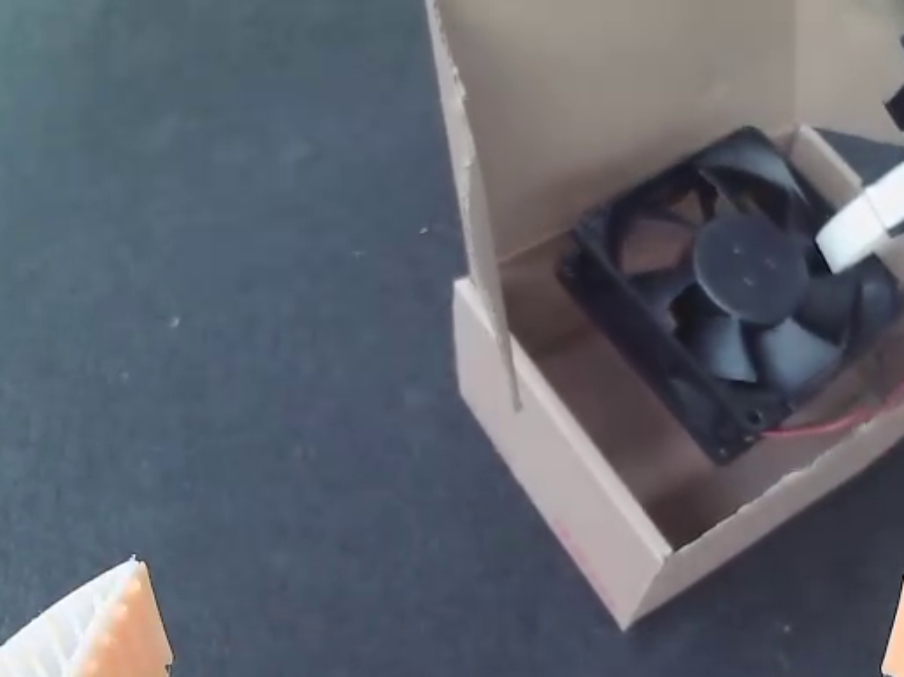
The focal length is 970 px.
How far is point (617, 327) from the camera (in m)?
0.348
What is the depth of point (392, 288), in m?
0.448
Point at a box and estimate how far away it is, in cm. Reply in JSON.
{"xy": [574, 93], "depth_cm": 30.7}
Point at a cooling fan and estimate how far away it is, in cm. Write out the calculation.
Location: (699, 269)
Endpoints: (644, 183), (820, 388)
Apparent span = √((820 − 644)² + (388 − 183)²) = 270 px
True span ≈ 9.7 cm
Distance from the camera = focal length × true span / apparent span = 970 × 9.7 / 270 = 34.8 cm
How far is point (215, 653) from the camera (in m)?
0.367
